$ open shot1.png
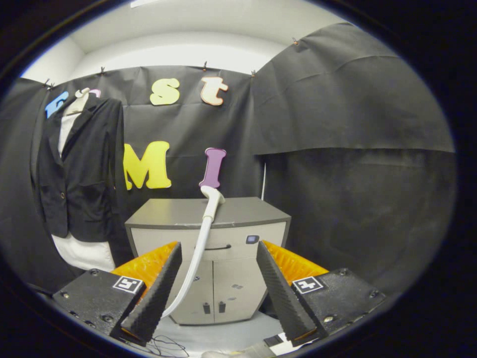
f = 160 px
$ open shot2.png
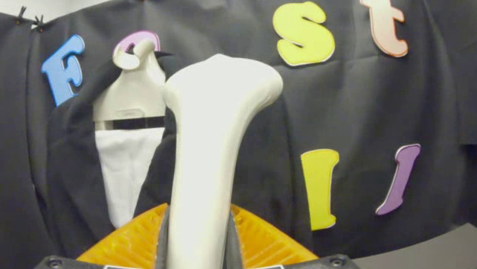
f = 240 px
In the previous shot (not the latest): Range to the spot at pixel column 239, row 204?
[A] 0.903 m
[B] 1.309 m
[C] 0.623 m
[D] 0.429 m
[C] 0.623 m
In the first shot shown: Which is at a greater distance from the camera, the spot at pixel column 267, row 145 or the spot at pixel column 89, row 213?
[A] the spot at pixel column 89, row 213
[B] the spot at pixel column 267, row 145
[B] the spot at pixel column 267, row 145
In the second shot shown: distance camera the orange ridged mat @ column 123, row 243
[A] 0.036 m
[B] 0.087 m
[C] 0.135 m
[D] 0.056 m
[B] 0.087 m
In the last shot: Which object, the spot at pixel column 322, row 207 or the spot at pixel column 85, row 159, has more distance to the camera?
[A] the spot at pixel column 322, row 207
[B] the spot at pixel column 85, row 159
[A] the spot at pixel column 322, row 207
